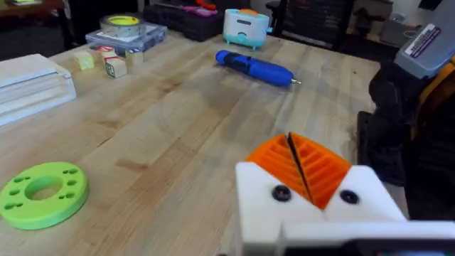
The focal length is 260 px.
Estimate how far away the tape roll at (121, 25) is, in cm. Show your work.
Real span ≈ 10.6 cm
Edges: (101, 26), (144, 26)
Span in pixels = 144 - 101 = 43 px
Depth = focal length · real span / span in pixels = 260 · 10.6 / 43 = 64.1 cm
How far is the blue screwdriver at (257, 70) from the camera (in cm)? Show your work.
Real span ≈ 4.0 cm
Edges: (255, 77), (261, 61)
Span in pixels = √((261 - 255)² + (77 - 61)²) = 17 px
Depth = focal length · real span / span in pixels = 260 · 4.0 / 17 = 61.2 cm
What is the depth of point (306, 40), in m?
1.824
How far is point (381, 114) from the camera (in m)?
0.424
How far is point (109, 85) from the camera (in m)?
0.536
